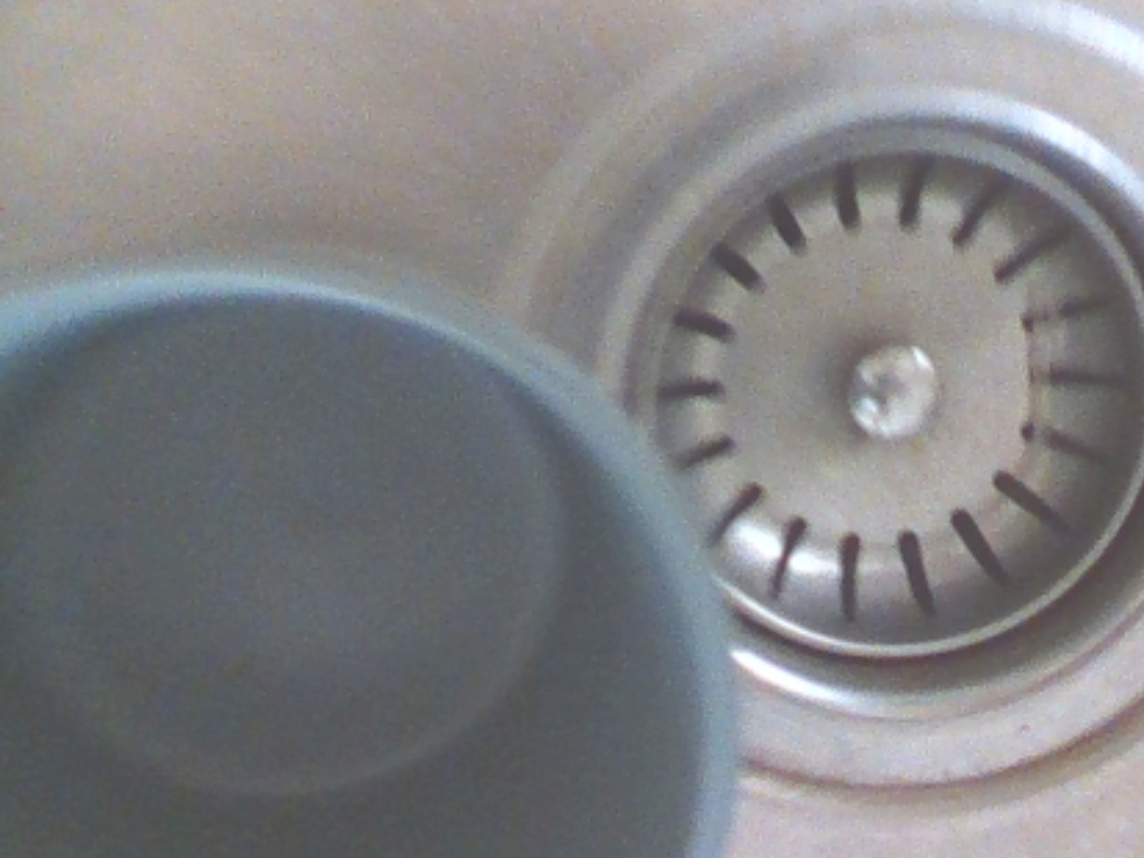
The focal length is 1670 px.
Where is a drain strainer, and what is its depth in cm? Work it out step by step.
Position in the image: (896, 399)
Opposite edges: (801, 173), (1024, 619)
Apparent size = √((1024 − 801)² + (619 − 173)²) = 499 px
Physical size ≈ 7.6 cm
Depth = focal length × physical size / apparent size = 1670 × 7.6 / 499 = 25.4 cm
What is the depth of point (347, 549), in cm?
23.8
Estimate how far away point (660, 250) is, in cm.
23.4
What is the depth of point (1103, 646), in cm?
25.5
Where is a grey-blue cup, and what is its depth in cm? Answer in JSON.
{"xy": [256, 673], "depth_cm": 24.1}
